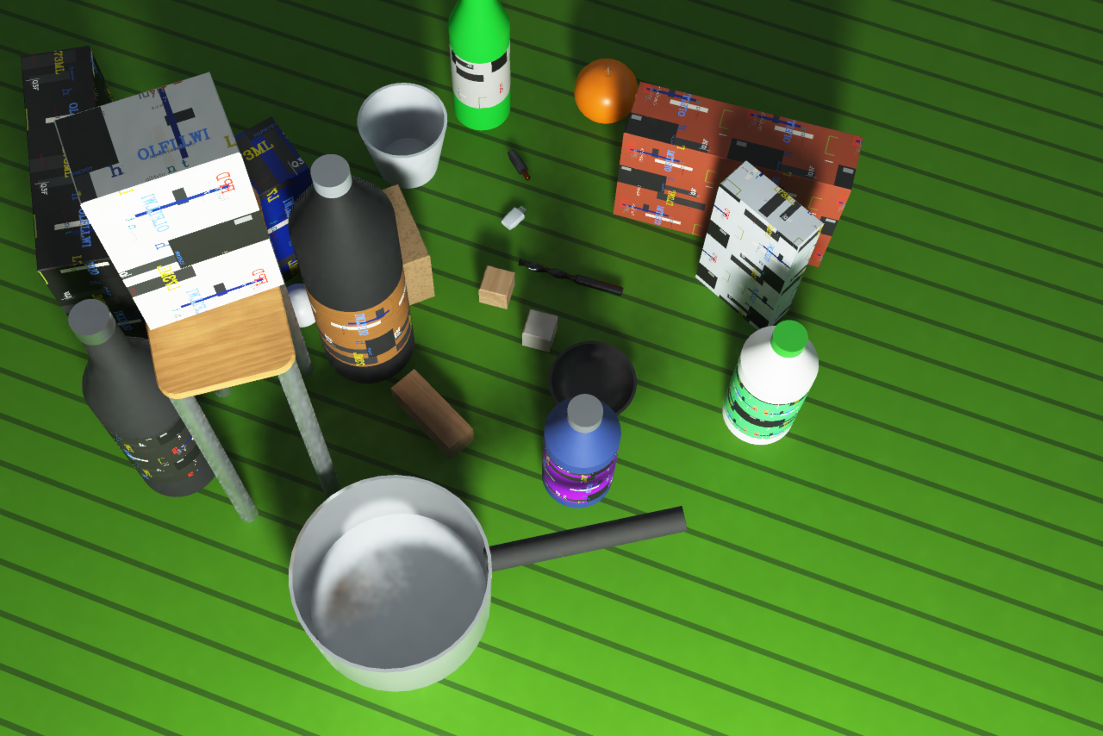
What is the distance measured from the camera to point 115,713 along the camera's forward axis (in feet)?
3.878

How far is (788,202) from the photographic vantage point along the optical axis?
1.201 m

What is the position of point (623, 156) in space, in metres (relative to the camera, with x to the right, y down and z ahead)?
(0.068, -0.201, 1.297)

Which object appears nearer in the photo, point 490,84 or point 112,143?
point 112,143

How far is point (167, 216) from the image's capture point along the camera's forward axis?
34.17 inches

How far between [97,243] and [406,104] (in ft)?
1.384

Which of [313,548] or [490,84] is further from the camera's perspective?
[490,84]

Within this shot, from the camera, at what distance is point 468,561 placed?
4.070ft

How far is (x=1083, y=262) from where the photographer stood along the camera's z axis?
1.388 meters

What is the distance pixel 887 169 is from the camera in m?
1.427

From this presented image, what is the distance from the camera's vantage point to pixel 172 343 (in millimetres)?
978

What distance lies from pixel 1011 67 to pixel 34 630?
1144mm

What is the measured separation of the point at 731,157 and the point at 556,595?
1.414 ft

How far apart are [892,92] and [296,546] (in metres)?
0.800

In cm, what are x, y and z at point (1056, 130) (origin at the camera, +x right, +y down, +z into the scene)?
(53.8, -25.3, 145.3)

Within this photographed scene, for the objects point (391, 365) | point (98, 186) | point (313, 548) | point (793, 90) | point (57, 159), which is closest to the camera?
point (98, 186)

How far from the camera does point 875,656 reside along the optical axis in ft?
3.998
